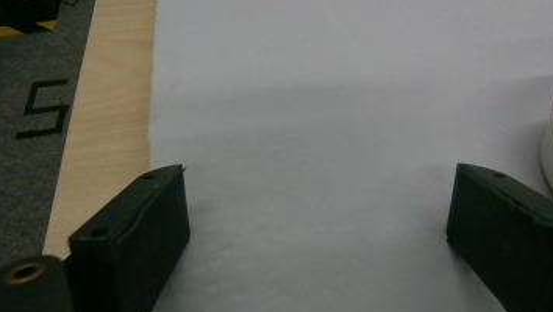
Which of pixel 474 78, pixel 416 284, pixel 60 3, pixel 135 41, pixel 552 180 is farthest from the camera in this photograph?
pixel 60 3

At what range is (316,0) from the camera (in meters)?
0.157

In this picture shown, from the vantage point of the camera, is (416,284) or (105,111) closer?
(416,284)

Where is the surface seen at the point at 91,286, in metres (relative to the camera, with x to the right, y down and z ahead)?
(-0.034, 0.024, 0.064)

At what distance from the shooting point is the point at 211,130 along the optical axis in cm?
12.5

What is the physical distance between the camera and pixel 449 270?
3.24 inches

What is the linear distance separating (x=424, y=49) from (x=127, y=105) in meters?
0.131

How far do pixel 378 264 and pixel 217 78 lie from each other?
9.3 cm

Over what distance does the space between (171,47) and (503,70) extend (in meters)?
0.138

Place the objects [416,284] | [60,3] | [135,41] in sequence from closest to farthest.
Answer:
[416,284]
[135,41]
[60,3]

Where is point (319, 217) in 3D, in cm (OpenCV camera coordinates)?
(1.2, 1.7, 9.1)

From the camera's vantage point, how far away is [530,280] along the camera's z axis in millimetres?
62

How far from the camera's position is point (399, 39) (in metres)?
0.143

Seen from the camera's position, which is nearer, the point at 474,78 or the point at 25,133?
the point at 474,78

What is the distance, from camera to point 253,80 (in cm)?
13.5

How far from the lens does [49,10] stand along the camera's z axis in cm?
111.3

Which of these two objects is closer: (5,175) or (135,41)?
(135,41)

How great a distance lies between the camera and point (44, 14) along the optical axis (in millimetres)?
1120

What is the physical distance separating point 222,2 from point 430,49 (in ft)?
0.313

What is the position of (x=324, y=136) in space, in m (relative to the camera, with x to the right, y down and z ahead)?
(0.017, -0.007, 0.117)

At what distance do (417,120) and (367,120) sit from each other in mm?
16

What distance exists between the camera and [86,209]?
5.10 inches
